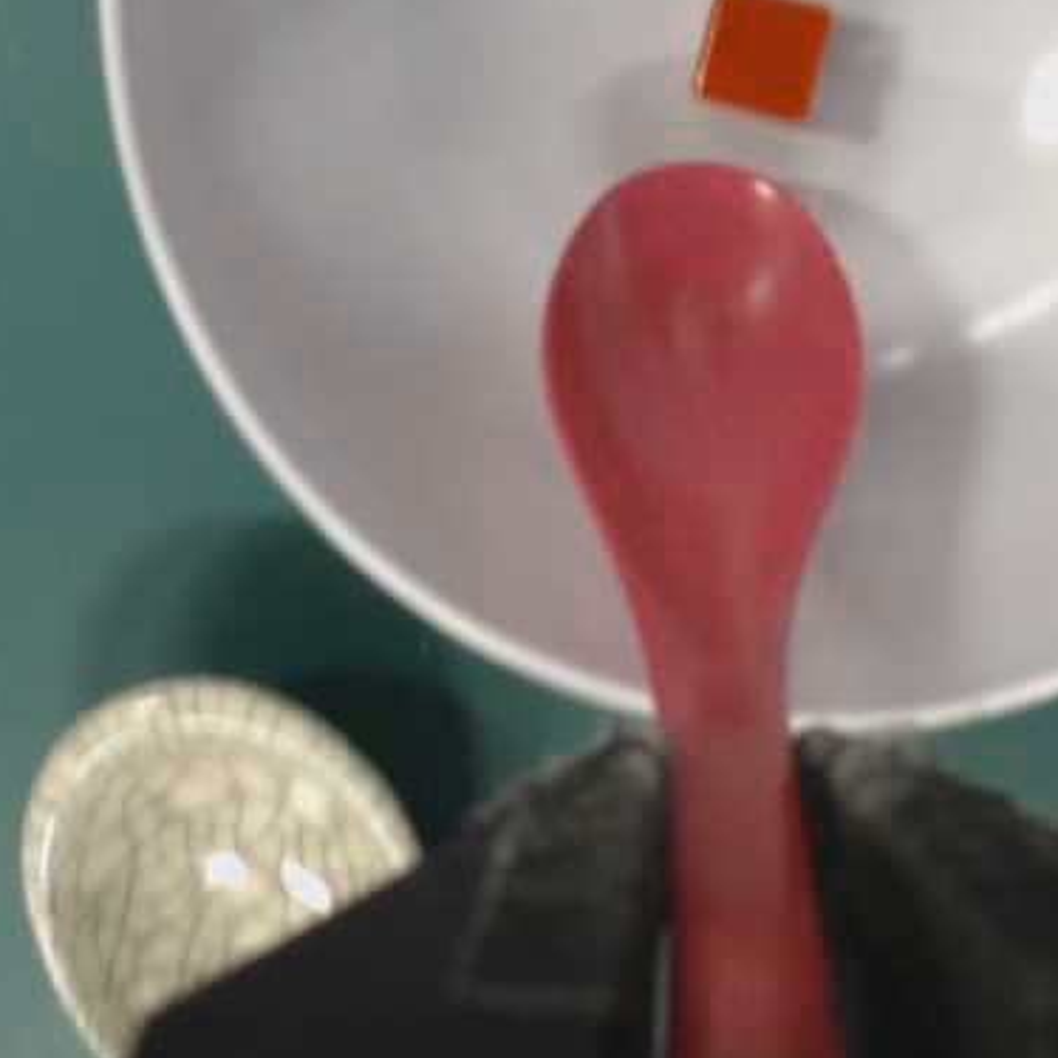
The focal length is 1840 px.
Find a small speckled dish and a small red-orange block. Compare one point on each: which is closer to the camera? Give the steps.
Small speckled dish: at (207, 821), depth ≈ 29.3 cm
Small red-orange block: at (768, 41), depth ≈ 23.3 cm
Depths: 23.3 < 29.3
Closer: small red-orange block
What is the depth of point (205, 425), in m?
0.280
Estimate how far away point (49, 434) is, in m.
0.284
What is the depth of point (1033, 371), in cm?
24.0
